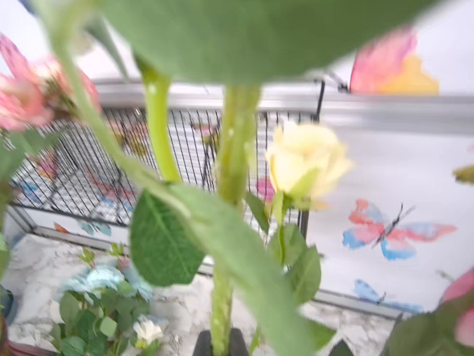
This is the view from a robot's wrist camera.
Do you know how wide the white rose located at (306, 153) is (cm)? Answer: About 5.7 centimetres.
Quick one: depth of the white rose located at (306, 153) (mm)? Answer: It's roughly 186 millimetres from the lens.
